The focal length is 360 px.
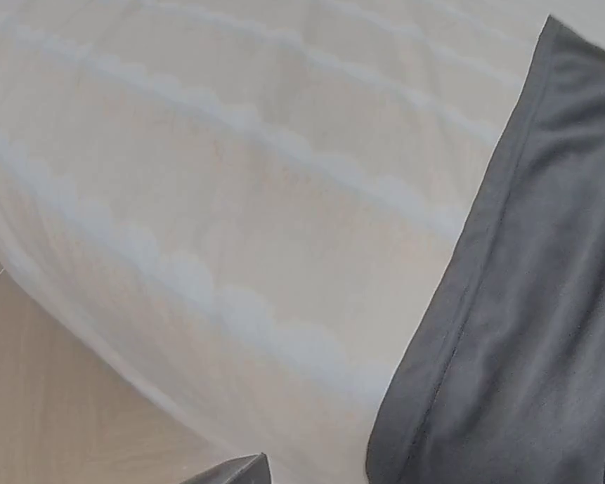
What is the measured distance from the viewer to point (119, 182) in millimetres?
166

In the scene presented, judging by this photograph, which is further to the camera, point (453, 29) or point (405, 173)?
point (453, 29)

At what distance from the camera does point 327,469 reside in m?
0.12

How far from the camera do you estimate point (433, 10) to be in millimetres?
275

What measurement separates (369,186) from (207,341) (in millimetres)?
91

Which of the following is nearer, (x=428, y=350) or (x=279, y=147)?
(x=428, y=350)

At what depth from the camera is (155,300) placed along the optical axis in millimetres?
144

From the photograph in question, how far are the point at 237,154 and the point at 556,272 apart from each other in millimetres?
150

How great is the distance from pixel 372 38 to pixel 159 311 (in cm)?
21.2

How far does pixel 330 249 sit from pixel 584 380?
0.11 metres

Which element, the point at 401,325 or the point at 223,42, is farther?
the point at 223,42

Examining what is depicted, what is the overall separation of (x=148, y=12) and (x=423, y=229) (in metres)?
0.26

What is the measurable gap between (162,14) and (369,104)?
17.5 centimetres

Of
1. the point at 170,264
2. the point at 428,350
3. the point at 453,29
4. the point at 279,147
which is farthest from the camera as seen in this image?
the point at 453,29

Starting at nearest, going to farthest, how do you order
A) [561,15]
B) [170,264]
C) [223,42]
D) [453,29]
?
1. [170,264]
2. [223,42]
3. [453,29]
4. [561,15]

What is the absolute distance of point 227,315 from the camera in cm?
13.5

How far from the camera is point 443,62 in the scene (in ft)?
0.73

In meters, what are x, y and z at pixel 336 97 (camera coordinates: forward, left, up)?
(0.194, -0.015, 0.078)

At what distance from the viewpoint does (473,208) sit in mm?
150

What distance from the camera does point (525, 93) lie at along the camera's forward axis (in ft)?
0.68

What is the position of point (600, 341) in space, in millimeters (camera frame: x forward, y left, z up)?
(106, -114, -38)

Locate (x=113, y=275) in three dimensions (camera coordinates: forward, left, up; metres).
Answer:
(0.151, 0.078, -0.012)

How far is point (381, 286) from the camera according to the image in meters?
0.13
